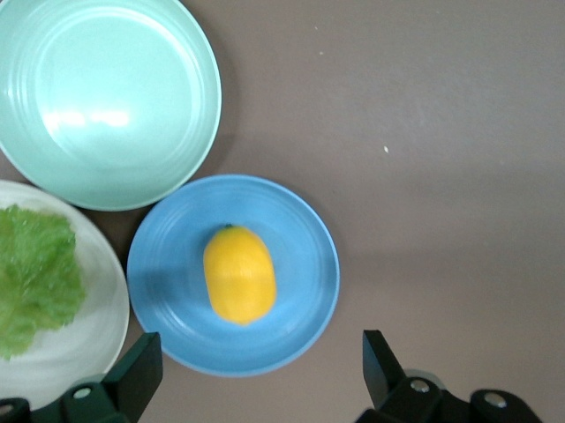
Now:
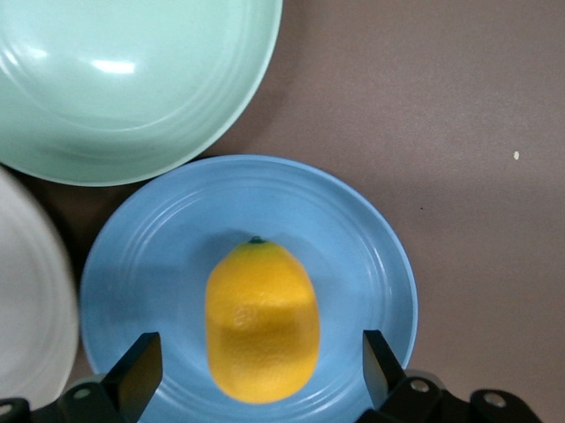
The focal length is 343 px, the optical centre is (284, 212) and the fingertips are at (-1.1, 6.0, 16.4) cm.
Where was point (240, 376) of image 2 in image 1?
[230, 304]
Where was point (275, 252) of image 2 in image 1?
[241, 230]
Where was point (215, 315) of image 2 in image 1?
[210, 271]
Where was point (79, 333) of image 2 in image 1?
[130, 301]
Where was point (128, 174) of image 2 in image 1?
[145, 198]
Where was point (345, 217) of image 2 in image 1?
[284, 205]
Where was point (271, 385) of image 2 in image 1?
[249, 308]
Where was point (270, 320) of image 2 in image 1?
[242, 268]
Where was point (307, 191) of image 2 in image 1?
[258, 192]
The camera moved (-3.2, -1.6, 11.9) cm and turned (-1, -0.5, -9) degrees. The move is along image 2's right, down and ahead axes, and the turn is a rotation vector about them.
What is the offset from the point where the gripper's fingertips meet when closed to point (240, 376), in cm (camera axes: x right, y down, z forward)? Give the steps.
Match in image 1: (230, 304)
Lens distortion: small
Corrected for the turn = (230, 304) rotated by (1, 0.5, 9) degrees = (220, 288)
Disparity in y = 288 − 376 = -88 px
Pixels from centre = 288 − 212 = 76 px
Depth = (focal length × move down − pixels from centre × move ahead) / disparity = (343 × (-1.6) − 76 × 11.9) / (-88) = (-548.8 − 904.4) / (-88) = -1453.2 / (-88) = 16.5 cm
Right of the camera = (x − centre x) × depth / focal length = (240 − 284) × 16.5 / 343 = -2.1 cm
Down from the camera = (y − centre y) × depth / focal length = (376 − 212) × 16.5 / 343 = 7.9 cm
From the fingertips = (right, down, depth) − fingertips = (-2.1, 7.9, 16.5) − (-1.1, 6.0, 16.4) = (-1.0, 1.9, 0.1) cm
Between the fingers? no
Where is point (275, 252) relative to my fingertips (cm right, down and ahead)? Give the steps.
Match in image 1: (241, 230)
Lens distortion: small
Corrected for the turn = (241, 230) rotated by (1, 0.5, 9) degrees = (242, 217)
Disparity in y = 217 − 252 = -35 px
Pixels from centre = 217 − 212 = 5 px
Depth = (focal length × move down − pixels from centre × move ahead) / disparity = (343 × (-1.6) − 5 × 11.9) / (-35) = (-548.8 − 59.5) / (-35) = -608.3 / (-35) = 17.4 cm
Right of the camera = (x − centre x) × depth / focal length = (275 − 284) × 17.4 / 343 = -0.5 cm
Down from the camera = (y − centre y) × depth / focal length = (252 − 212) × 17.4 / 343 = 2.0 cm
From the fingertips = (right, down, depth) − fingertips = (-0.5, 2.0, 17.4) − (-1.1, 6.0, 16.4) = (0.6, -4.0, 1.0) cm
Between the fingers? no
